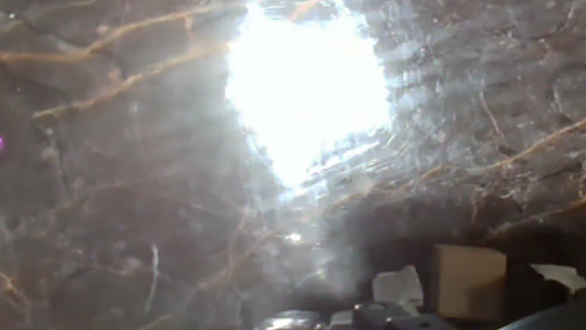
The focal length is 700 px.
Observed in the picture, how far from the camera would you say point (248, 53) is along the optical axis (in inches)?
9.11

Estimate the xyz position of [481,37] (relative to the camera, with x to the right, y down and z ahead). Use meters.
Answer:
(0.062, -0.042, 0.226)

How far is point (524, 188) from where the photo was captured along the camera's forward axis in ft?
0.739

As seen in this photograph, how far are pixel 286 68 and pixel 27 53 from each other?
0.085m

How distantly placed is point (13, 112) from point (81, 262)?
0.177ft

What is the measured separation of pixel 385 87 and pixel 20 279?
0.134 meters

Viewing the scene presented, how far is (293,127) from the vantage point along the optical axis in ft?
0.757

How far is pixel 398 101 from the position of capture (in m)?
0.228

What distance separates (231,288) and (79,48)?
93 mm

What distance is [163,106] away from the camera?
0.767 ft

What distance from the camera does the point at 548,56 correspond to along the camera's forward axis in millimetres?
224

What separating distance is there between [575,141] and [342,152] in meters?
0.077

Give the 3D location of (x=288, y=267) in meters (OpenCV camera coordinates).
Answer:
(-0.001, 0.033, 0.231)

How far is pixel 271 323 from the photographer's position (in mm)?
232

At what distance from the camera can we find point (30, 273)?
0.238m

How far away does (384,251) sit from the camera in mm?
229

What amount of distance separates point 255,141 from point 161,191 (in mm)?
35

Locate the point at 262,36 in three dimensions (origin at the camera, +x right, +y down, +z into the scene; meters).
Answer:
(-0.010, -0.042, 0.231)
